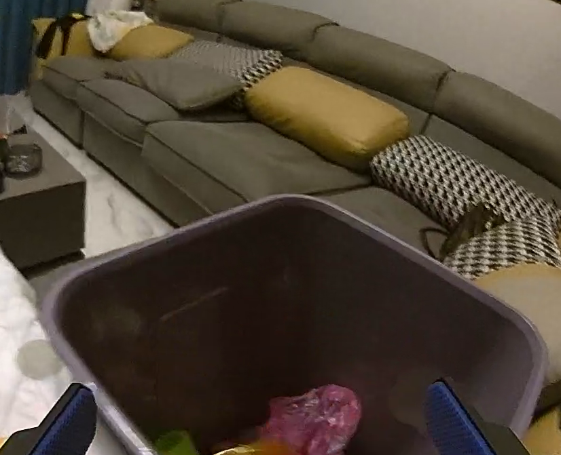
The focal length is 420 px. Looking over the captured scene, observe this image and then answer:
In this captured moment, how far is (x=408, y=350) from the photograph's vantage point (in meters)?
0.30

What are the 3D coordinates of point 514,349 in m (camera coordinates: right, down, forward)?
(0.158, 0.077, 0.236)

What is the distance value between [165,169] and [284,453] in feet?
3.89

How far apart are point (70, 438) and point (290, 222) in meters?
0.26

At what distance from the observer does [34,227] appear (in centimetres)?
82.9

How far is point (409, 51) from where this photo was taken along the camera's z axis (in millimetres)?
1624

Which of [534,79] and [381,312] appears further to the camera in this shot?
[534,79]

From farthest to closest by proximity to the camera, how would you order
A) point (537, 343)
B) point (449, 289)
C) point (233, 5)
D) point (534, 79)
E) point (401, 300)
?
1. point (233, 5)
2. point (534, 79)
3. point (401, 300)
4. point (449, 289)
5. point (537, 343)

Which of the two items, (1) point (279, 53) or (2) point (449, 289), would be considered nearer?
(2) point (449, 289)

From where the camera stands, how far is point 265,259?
330 mm

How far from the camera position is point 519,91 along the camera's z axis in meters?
1.47

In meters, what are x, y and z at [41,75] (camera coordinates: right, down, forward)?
(-1.414, -0.960, 2.075)

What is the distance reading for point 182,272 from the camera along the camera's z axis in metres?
0.27

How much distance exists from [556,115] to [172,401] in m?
1.75

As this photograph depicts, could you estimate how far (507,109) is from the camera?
137.3 cm

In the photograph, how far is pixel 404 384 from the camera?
30.5 centimetres

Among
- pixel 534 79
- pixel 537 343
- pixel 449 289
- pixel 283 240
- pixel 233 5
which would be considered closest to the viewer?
pixel 537 343

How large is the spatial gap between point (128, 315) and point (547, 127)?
5.238ft

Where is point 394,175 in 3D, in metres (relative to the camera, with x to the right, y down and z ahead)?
(0.387, -0.180, 1.363)

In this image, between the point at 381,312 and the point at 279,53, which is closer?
the point at 381,312

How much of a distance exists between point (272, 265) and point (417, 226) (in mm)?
960

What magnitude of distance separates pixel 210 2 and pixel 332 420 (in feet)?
8.14

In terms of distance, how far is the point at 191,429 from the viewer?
0.32 metres
